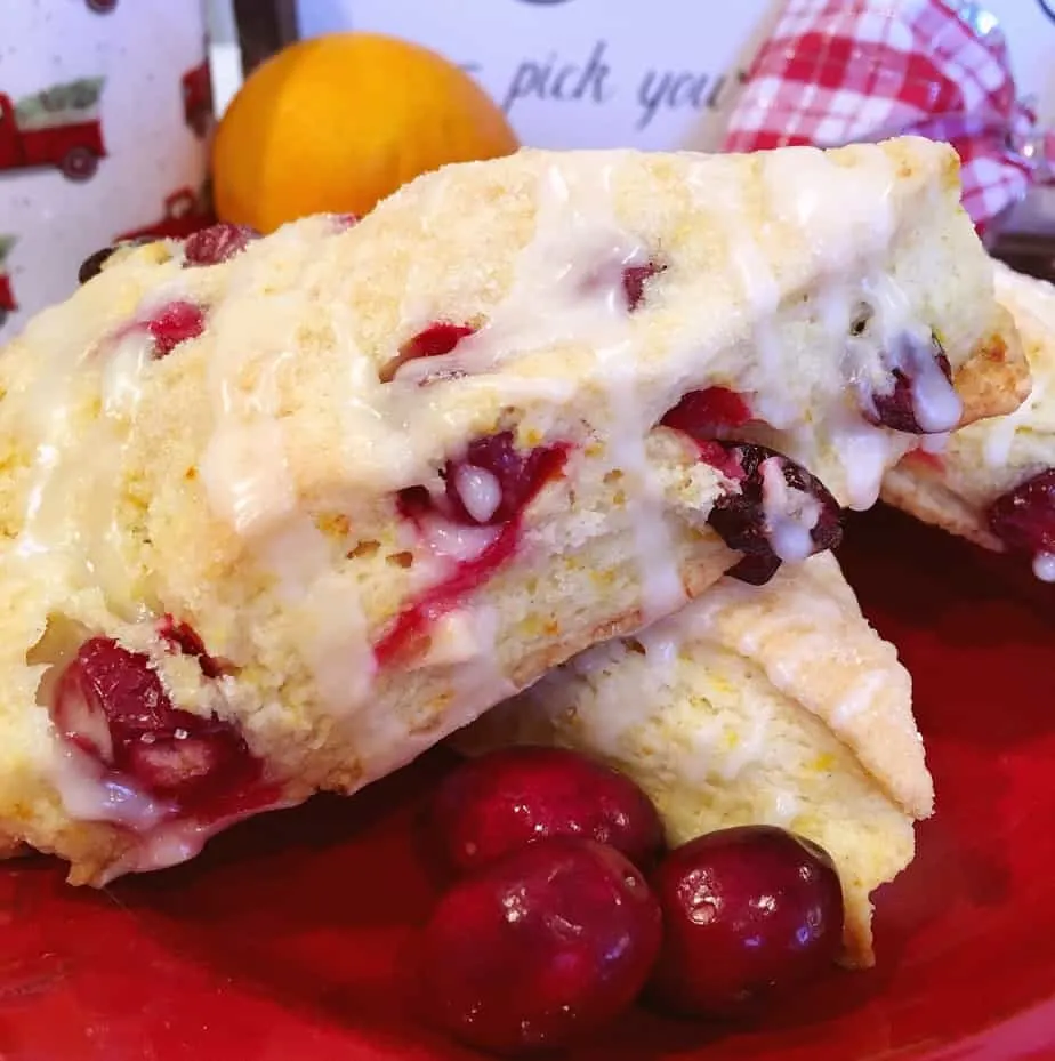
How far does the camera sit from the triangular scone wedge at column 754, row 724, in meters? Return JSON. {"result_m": 0.177}
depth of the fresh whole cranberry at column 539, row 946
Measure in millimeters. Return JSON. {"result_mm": 155}
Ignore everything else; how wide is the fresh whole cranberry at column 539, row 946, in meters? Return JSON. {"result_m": 0.015}
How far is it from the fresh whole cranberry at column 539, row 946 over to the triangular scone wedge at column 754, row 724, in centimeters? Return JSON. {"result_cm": 3.3}
